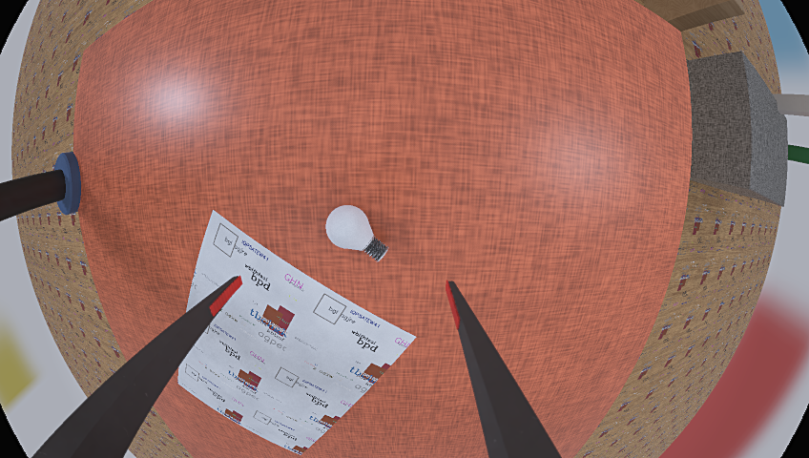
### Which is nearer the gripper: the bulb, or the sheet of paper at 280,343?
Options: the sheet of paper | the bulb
the bulb

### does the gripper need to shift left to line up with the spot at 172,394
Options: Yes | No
Yes

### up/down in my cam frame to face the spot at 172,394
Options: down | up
down

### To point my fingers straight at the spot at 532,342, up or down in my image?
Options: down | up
down

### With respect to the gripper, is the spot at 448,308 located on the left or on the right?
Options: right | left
right

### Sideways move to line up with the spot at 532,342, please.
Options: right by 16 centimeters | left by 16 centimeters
right by 16 centimeters

